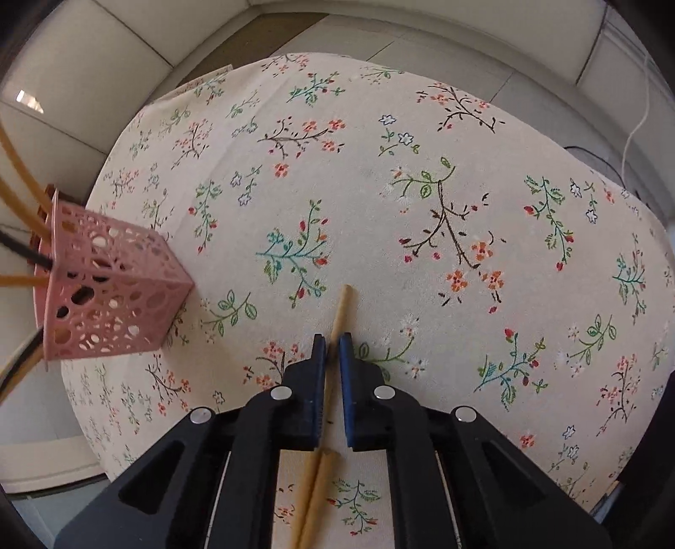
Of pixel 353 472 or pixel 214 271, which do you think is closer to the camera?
pixel 353 472

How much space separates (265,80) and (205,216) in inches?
5.27

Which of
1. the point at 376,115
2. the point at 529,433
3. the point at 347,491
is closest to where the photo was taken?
the point at 529,433

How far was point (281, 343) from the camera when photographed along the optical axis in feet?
0.447

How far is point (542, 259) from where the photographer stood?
0.340 ft

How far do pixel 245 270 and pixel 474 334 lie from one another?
130 millimetres

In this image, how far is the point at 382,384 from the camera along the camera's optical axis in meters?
0.090

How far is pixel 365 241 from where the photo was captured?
0.131 metres

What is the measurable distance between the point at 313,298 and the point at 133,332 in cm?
12.4

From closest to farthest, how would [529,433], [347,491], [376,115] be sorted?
1. [529,433]
2. [347,491]
3. [376,115]

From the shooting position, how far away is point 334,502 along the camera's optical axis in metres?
0.116

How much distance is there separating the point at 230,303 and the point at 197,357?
4.8 centimetres

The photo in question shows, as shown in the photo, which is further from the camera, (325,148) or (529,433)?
(325,148)

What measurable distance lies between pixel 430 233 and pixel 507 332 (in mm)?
64

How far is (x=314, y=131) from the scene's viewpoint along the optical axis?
14.8 cm

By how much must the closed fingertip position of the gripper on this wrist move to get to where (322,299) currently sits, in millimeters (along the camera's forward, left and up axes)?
(4, 7, 26)

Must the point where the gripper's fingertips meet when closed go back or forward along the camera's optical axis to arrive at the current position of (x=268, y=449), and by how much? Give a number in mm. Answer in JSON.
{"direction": "back", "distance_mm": 73}

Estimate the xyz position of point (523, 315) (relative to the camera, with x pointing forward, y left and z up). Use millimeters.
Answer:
(104, -95, -18)

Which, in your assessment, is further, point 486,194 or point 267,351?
point 267,351

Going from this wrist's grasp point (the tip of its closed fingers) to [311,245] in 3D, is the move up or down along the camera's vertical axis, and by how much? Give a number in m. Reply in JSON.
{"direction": "up", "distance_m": 0.055}

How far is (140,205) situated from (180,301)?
12.4 centimetres

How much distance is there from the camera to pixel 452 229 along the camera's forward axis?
119mm

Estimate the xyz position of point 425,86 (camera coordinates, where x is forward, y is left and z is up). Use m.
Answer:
(0.132, -0.062, 0.130)

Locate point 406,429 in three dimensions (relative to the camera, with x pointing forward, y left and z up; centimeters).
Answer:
(6.3, -2.1, -4.2)

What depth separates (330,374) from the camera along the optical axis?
12.8cm

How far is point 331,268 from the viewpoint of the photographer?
134mm

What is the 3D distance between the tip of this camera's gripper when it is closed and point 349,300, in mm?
27
